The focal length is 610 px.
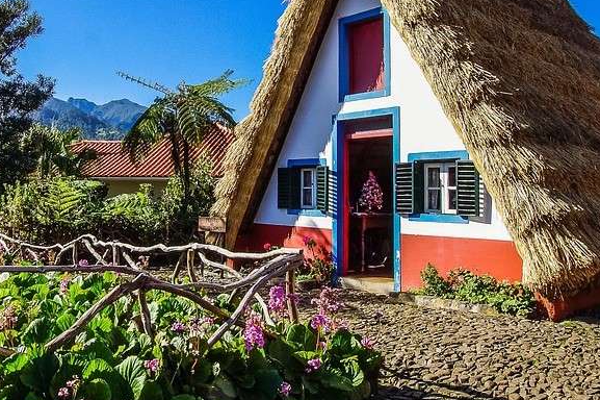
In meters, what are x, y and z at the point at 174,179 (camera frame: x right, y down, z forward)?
(-3.08, -0.50, 14.57)

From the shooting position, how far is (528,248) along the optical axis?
26.6ft

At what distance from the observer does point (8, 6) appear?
1552 centimetres

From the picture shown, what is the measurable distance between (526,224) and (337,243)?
3.81m

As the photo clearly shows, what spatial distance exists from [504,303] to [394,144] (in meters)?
2.93

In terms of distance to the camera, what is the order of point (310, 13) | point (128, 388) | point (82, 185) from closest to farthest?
point (128, 388) → point (310, 13) → point (82, 185)

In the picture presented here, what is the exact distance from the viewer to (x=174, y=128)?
44.8ft

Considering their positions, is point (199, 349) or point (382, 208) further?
point (382, 208)

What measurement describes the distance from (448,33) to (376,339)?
4488mm

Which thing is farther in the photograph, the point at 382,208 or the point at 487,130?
the point at 382,208

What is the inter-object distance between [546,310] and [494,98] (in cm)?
279

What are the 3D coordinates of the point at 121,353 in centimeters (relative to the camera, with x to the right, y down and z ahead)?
(-116, 98, 388)

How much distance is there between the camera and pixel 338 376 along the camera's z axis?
4.82 metres

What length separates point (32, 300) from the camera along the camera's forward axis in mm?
5053

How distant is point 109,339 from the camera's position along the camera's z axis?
3994 millimetres

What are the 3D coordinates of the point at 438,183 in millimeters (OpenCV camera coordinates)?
(2053, -285, 10114)

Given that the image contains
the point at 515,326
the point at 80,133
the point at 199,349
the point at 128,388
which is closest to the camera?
the point at 128,388

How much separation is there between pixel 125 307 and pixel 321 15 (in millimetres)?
7759

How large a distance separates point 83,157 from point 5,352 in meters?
19.9

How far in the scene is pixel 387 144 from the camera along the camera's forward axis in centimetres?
1382

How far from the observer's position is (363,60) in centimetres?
1100

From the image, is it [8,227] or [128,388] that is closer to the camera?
[128,388]

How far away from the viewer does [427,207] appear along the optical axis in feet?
33.4
